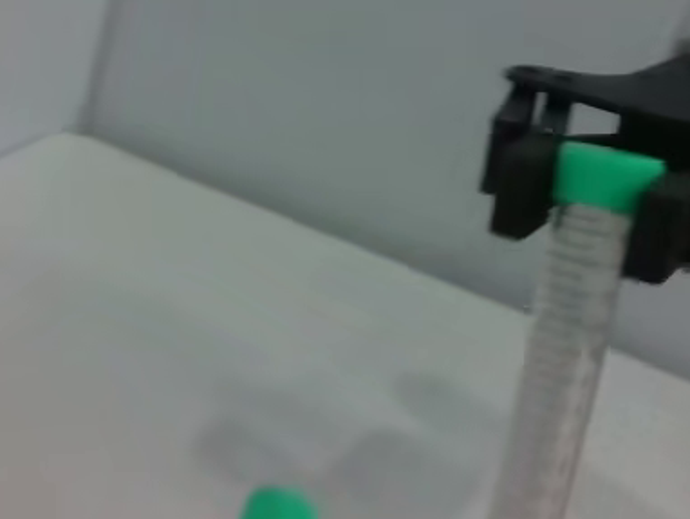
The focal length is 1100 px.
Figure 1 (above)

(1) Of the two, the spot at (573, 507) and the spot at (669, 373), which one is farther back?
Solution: the spot at (669, 373)
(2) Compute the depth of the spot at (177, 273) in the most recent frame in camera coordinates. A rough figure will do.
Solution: 67 cm
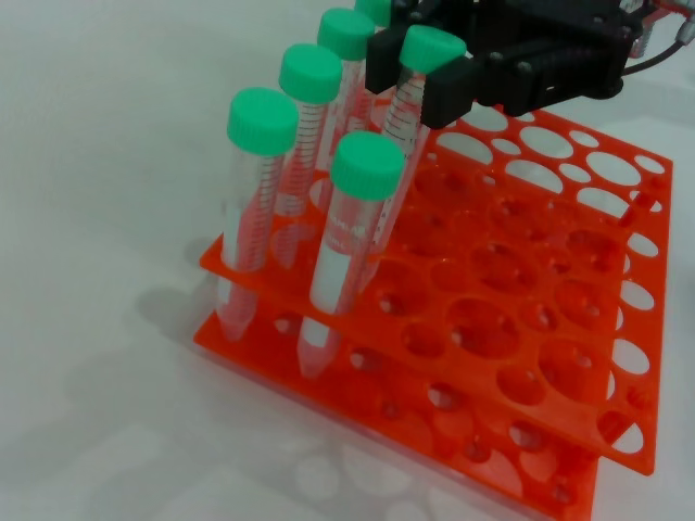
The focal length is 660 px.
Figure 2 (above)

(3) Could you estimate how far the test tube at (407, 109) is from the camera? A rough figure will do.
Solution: 23 cm
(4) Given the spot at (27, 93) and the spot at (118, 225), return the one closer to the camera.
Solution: the spot at (118, 225)
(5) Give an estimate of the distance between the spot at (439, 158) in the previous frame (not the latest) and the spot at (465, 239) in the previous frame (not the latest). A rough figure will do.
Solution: 6 cm
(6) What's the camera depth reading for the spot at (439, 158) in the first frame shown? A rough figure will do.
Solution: 79 cm
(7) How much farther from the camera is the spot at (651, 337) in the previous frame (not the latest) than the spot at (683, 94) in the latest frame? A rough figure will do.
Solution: 27 cm
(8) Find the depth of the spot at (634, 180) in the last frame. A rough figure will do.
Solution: 42 cm
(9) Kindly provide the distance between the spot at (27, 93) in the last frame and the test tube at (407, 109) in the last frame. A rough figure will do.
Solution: 22 cm
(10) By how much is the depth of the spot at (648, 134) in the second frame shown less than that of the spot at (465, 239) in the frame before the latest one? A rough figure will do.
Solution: 34 cm
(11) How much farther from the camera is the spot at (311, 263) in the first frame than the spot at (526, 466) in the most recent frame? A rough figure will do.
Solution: 50 cm
